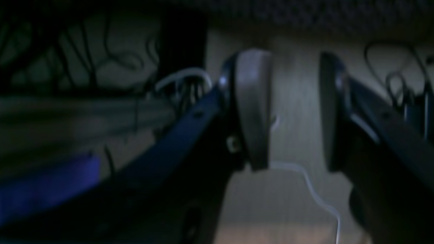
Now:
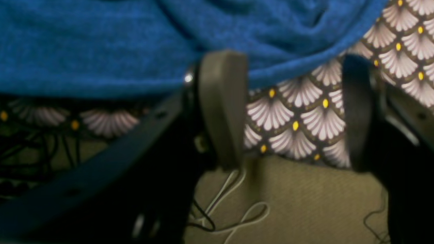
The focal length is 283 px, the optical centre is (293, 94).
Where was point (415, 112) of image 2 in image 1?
on the gripper
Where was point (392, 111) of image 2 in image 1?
on the gripper
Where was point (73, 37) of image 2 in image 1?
out of view
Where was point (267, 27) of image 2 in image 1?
out of view
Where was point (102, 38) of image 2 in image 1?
out of view
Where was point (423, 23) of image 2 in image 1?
out of view
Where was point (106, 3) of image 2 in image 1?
out of view
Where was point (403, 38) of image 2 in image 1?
out of view
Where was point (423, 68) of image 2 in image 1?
out of view
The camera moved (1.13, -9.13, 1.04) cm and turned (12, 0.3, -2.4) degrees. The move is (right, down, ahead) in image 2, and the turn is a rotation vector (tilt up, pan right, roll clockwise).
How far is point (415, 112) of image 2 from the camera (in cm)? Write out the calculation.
Match in image 1: it moves with the camera, so can't triangulate
Estimated depth: about 8.1 cm
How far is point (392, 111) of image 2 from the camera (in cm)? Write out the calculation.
Match in image 1: it moves with the camera, so can't triangulate
Estimated depth: about 8.3 cm
